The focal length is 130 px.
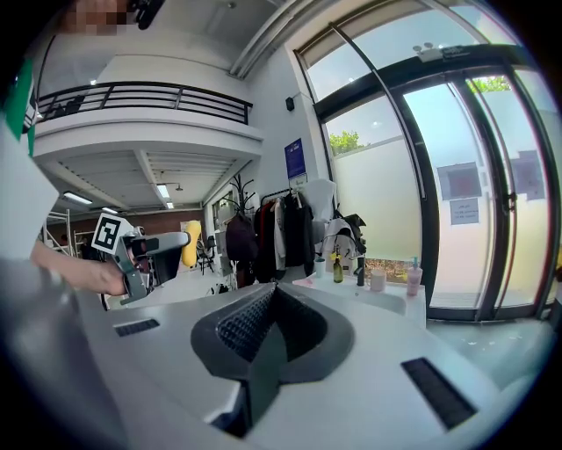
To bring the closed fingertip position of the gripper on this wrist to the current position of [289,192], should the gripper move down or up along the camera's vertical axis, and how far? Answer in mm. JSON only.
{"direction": "up", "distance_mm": 387}

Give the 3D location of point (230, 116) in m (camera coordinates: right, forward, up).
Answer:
(-0.924, 2.041, 1.983)

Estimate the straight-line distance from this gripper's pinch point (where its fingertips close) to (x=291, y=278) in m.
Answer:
1.690

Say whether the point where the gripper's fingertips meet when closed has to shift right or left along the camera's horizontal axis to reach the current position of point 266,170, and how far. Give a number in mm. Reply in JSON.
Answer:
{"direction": "left", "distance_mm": 201}

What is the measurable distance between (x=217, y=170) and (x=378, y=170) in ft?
10.852

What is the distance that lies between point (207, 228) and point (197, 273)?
1777 mm

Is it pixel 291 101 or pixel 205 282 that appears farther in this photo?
pixel 205 282

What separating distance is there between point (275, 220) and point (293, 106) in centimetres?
157.9

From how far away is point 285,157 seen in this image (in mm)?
1700

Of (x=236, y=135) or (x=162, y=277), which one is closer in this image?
(x=162, y=277)

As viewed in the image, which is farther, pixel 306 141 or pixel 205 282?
pixel 205 282

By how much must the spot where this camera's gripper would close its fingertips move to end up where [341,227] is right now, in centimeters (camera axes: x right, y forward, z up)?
(51.9, 93.1, 0.3)

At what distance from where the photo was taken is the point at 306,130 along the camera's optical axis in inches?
54.84

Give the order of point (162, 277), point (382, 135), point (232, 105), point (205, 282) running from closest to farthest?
point (162, 277)
point (382, 135)
point (232, 105)
point (205, 282)

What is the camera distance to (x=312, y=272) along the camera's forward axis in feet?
3.881

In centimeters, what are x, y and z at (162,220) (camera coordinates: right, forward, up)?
(-458.0, 422.8, 3.8)

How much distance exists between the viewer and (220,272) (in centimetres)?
338.7

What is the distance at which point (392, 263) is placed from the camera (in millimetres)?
1182

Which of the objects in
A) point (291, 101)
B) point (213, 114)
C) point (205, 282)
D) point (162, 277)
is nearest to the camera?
point (162, 277)

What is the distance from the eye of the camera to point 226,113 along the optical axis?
78.05 inches

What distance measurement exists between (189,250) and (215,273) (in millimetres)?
3870

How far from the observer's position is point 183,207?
4.708 meters

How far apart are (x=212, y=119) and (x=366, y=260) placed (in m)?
2.787

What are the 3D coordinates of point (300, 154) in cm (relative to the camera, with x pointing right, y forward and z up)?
(26.1, 150.5, 81.6)

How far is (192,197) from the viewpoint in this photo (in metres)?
4.706

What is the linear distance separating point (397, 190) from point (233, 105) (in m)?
3.040

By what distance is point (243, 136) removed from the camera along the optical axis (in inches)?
77.43
